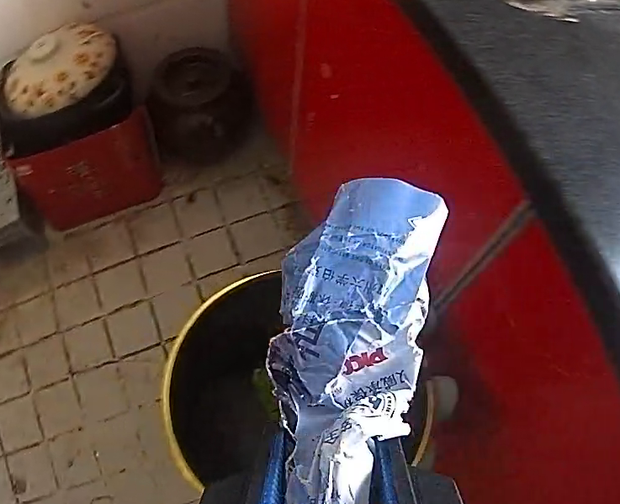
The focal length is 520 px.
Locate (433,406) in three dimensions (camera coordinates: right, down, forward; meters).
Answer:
(0.110, 0.136, 0.437)

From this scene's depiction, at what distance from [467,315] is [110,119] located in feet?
2.195

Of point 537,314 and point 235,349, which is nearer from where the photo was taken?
point 537,314

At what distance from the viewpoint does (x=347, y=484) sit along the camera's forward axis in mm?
94

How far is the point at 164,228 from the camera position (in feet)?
3.380

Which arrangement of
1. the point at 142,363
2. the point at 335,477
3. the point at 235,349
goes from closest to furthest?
the point at 335,477 → the point at 235,349 → the point at 142,363

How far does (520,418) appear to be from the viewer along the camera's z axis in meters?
0.390

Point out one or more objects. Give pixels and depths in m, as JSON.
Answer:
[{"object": "cooker", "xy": [77, 132], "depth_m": 0.797}, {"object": "yellow-rimmed black trash bin", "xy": [214, 389], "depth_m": 0.566}, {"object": "dark jar", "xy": [199, 98], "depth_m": 0.935}]

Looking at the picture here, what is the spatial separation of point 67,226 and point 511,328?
3.031ft

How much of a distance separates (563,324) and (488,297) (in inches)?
3.83

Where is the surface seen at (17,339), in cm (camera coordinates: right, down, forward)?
(-58.8, 16.0, 91.1)

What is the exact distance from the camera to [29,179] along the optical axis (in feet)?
2.735

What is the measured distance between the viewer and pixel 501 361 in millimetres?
398

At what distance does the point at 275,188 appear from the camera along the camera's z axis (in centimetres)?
108.3

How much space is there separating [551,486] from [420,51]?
362 millimetres

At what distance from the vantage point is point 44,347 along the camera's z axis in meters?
0.909

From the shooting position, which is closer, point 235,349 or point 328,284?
point 328,284

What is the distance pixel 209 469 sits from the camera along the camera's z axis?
44.5 centimetres
